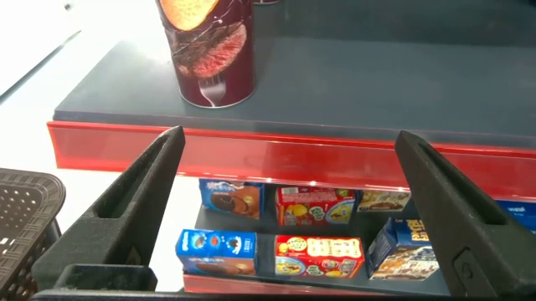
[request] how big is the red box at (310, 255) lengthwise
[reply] At full length, the red box at (310, 255) measures close to 155 mm.
